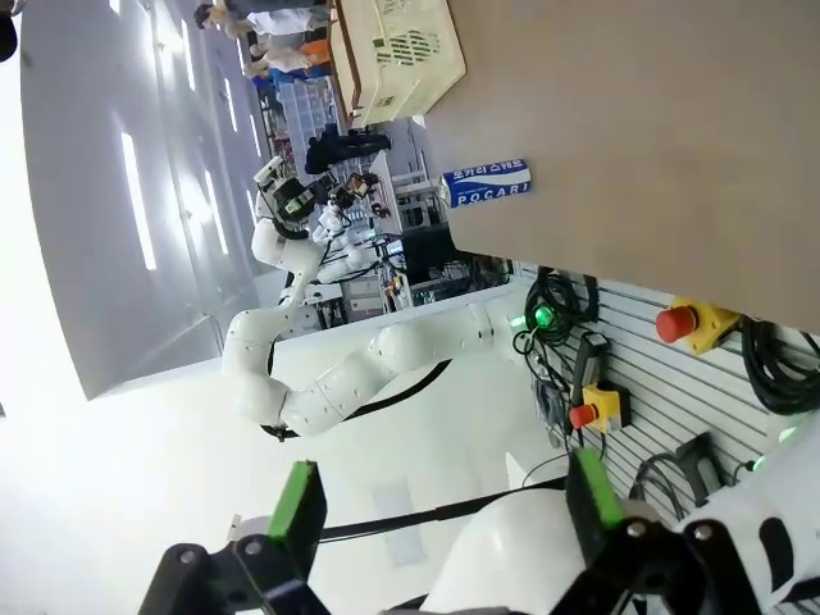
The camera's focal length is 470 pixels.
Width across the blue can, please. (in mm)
50 mm

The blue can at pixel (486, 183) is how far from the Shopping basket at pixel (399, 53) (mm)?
318 mm

